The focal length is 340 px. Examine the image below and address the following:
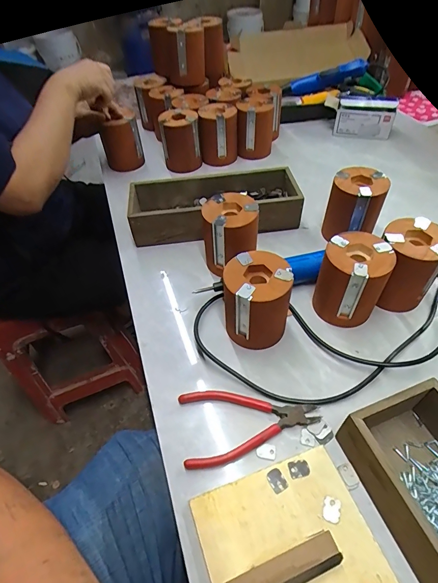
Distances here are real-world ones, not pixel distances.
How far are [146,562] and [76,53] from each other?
2.145 m

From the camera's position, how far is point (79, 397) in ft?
3.510

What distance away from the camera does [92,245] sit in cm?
79.2

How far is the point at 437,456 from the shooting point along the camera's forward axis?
1.114 feet

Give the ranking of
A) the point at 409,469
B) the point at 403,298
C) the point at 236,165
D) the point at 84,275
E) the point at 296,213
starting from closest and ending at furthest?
the point at 409,469 < the point at 403,298 < the point at 296,213 < the point at 236,165 < the point at 84,275

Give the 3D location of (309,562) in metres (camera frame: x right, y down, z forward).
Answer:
(0.074, 0.222, 0.279)

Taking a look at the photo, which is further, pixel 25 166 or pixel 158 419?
pixel 25 166

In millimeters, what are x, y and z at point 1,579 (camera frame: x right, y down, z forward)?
(-131, 173, 205)

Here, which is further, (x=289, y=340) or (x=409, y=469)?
(x=289, y=340)

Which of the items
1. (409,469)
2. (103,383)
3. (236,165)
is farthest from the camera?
(103,383)

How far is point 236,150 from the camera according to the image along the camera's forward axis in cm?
71.0

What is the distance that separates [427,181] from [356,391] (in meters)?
0.494

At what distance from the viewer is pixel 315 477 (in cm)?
33.1

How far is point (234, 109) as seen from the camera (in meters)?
0.654

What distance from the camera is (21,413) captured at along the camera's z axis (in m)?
1.171

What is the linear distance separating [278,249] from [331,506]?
0.352 meters

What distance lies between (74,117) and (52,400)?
815mm

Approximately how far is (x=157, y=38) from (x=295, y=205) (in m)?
0.477

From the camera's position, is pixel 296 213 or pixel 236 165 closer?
pixel 296 213

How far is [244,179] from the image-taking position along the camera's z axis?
1.967 ft

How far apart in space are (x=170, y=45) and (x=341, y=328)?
0.626 meters

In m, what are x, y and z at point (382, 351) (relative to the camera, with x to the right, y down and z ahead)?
(0.203, 0.074, 0.422)

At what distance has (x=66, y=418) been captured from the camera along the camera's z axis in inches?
44.25
